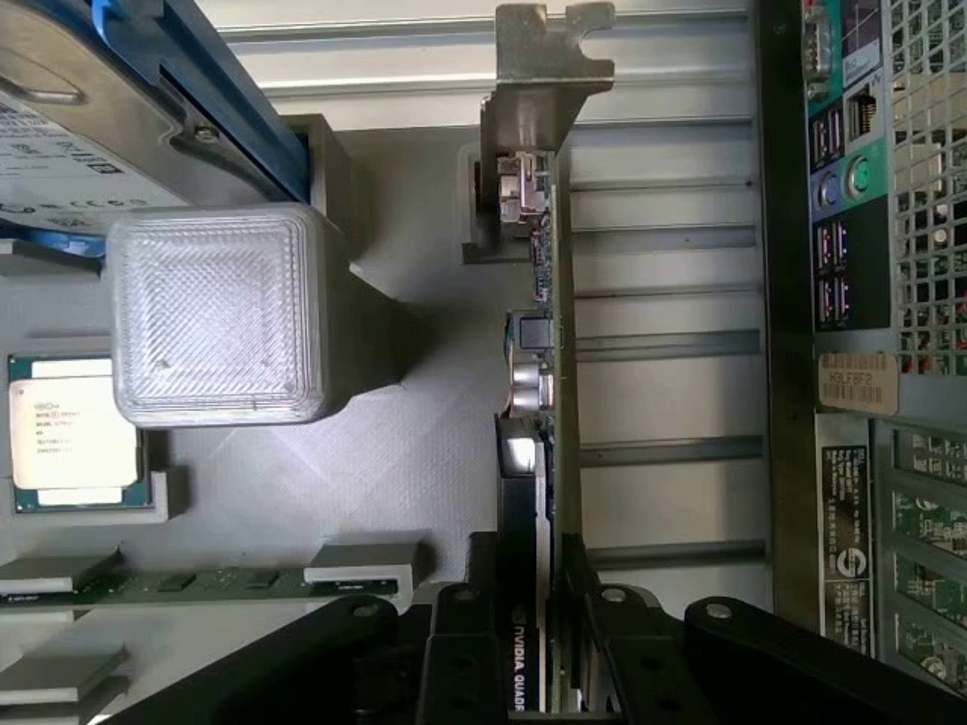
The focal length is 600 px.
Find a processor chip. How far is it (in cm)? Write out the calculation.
Pixel: (71, 441)
Edges: (11, 435), (137, 432)
Size in pixels = sqrt((137 - 11)**2 + (435 - 432)**2) = 126 px
Physical size ~ 4.2 cm
Distance = focal length * physical size / size in pixels = 600 * 4.2 / 126 = 20.0 cm
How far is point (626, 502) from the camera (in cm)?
22.0
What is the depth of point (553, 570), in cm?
14.7
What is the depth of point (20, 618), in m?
0.189
